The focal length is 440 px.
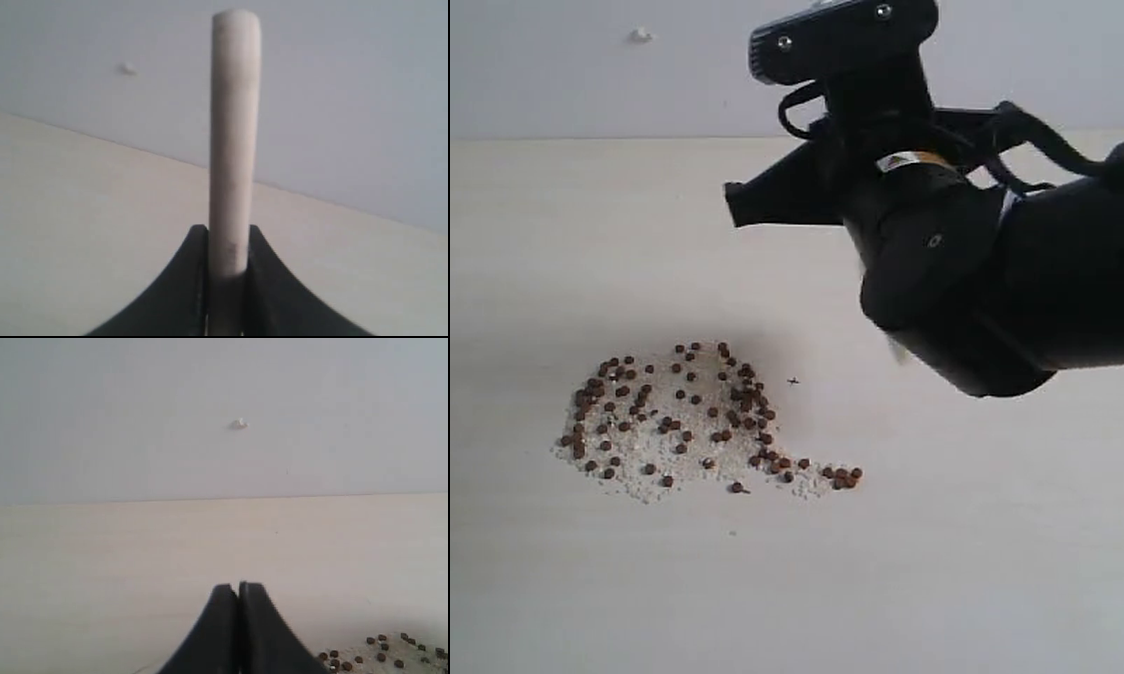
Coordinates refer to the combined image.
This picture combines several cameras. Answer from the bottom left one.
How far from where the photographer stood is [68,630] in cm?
43.0

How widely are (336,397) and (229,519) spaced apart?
9.67 inches

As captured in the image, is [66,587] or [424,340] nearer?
[66,587]

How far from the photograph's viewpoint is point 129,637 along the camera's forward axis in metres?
0.423

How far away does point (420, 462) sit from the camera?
751mm

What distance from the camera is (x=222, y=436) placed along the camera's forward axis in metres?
0.669

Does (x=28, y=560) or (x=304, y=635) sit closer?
(x=304, y=635)

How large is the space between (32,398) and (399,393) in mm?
535

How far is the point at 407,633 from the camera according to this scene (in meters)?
0.437

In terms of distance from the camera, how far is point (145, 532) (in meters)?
0.609

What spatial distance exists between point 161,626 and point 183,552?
141 mm

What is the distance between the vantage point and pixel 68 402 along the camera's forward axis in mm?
608

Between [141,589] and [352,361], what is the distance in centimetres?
44.0

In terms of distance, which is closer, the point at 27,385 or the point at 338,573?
the point at 338,573

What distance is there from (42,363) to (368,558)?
1.601ft

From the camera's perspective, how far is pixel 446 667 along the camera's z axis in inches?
15.47

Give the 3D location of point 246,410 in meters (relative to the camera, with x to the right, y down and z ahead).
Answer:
(0.034, -0.143, 0.655)

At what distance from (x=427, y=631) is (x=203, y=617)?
0.415 metres

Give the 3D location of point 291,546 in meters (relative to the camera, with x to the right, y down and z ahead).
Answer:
(0.090, 0.053, 0.588)

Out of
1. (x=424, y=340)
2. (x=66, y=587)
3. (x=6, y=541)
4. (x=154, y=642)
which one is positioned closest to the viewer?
(x=154, y=642)

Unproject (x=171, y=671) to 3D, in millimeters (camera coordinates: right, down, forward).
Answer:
(-9, 28, 77)

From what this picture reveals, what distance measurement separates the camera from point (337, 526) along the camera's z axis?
2.124ft

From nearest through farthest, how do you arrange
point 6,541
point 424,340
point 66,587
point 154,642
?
point 154,642 → point 66,587 → point 6,541 → point 424,340
